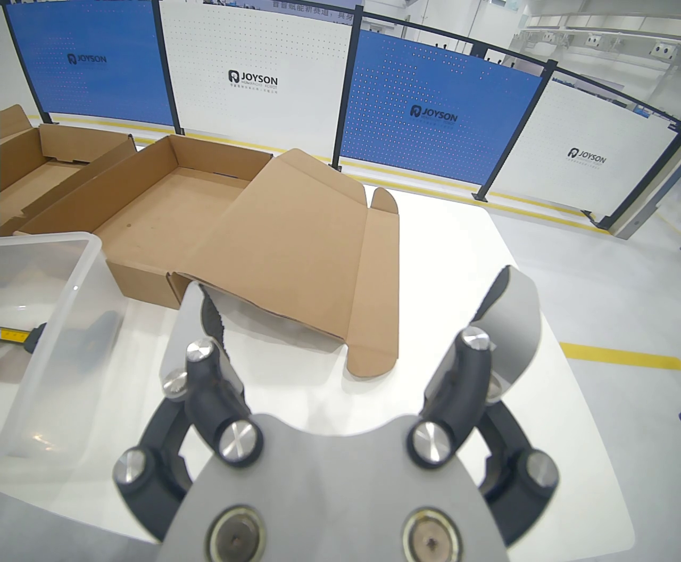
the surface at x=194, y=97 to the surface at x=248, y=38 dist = 0.69 m.
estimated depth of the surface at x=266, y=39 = 1.80 m.
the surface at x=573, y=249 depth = 2.03 m.
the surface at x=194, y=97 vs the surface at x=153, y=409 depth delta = 1.89 m.
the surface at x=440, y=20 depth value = 2.16 m.
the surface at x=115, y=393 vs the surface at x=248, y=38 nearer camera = The surface at x=115, y=393.
